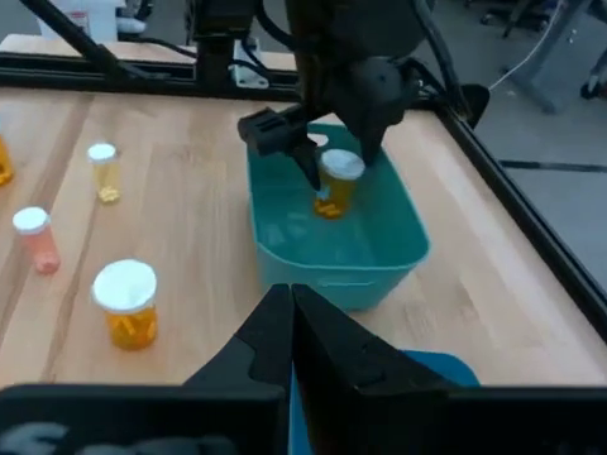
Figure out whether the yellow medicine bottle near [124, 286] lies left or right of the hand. left
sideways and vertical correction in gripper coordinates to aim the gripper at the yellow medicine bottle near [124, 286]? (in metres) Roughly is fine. 0.10 m left, 0.08 m down
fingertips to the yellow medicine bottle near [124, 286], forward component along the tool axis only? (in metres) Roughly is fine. 0.16 m
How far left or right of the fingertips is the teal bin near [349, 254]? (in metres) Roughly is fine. 0.09 m right
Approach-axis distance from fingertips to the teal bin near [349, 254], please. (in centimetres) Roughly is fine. 29 cm
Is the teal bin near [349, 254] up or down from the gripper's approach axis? down
